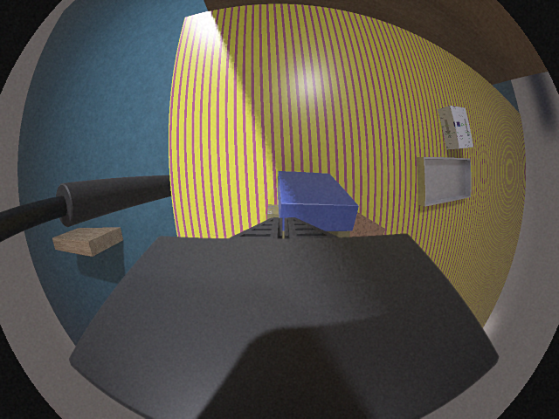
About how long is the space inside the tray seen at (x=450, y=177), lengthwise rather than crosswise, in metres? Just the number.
0.146
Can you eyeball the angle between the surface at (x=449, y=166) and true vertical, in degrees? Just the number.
90
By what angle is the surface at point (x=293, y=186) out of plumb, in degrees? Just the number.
17
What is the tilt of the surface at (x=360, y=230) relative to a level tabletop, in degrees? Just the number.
11
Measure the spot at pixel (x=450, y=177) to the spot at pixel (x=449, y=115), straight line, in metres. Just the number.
0.110
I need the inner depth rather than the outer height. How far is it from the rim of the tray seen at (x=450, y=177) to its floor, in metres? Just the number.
0.015
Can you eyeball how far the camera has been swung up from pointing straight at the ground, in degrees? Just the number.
11
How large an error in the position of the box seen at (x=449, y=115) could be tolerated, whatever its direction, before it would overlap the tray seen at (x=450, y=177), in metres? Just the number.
0.015
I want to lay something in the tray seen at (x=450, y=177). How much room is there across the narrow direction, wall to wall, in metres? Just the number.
0.069
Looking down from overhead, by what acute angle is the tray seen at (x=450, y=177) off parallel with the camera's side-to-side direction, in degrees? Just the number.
7
